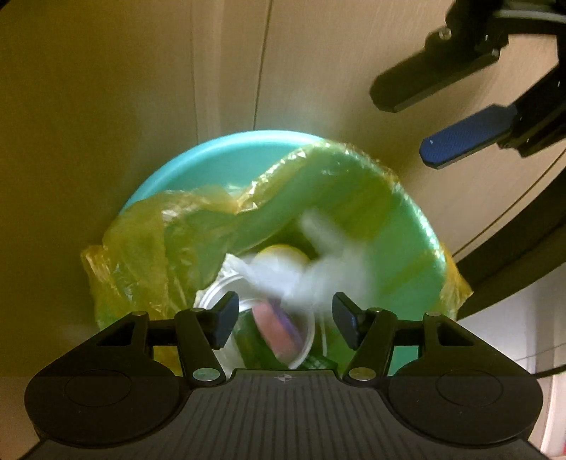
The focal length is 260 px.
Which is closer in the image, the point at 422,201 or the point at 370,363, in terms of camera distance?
the point at 370,363

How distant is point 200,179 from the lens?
24.8cm

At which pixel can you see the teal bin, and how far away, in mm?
[226, 156], 250 mm

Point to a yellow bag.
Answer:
(149, 255)

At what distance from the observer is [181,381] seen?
0.186 ft

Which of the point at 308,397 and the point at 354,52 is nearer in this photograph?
the point at 308,397

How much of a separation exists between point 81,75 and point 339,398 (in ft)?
0.639

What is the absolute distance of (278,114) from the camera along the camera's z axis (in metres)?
0.289

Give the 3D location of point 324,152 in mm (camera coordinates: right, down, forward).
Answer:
(45, -87, 274)

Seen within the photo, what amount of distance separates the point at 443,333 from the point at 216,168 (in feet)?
0.778

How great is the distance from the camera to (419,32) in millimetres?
155

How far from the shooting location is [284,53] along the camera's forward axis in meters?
0.224

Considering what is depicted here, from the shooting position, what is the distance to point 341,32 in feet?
0.609

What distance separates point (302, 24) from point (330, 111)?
0.334ft

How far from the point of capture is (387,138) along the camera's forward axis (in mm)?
263

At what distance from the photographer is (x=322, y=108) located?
264mm

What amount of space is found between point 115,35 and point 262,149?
183 mm

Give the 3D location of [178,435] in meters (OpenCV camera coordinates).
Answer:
(-0.021, 0.040, 0.038)

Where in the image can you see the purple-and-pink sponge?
(279, 329)

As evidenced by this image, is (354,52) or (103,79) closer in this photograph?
(103,79)
